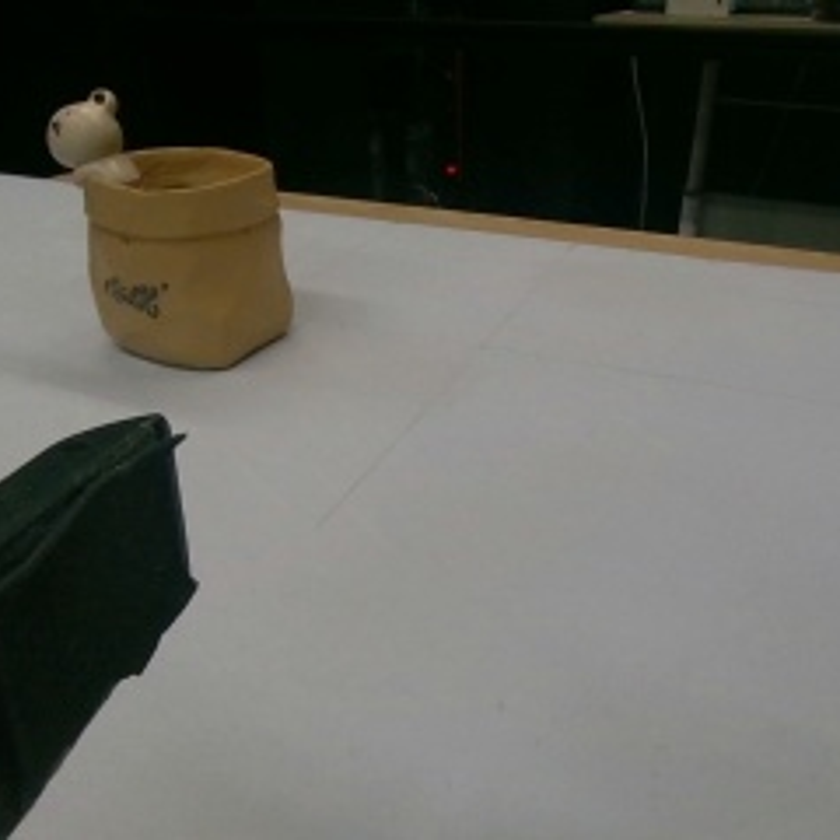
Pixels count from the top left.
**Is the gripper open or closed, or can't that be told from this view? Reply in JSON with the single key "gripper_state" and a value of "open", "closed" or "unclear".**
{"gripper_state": "unclear"}

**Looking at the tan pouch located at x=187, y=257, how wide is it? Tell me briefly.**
8.0 cm, roughly.

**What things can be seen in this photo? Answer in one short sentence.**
A tan sack-shaped pot with a small pale animal-like figure on its rim sits on a white tabletop, with a dark green gripper finger at the left edge.

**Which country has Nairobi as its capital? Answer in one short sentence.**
Nairobi is the capital of Kenya.

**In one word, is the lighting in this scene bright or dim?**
Dim

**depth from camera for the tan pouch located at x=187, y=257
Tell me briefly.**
29.6 cm.

